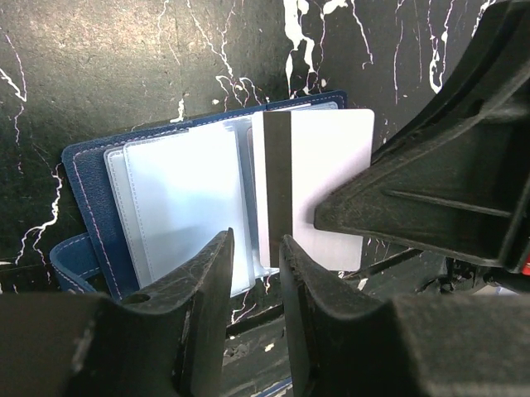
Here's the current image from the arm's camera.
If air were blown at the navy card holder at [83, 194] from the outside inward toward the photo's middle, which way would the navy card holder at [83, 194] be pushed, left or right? right
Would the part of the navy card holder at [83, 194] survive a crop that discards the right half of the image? yes
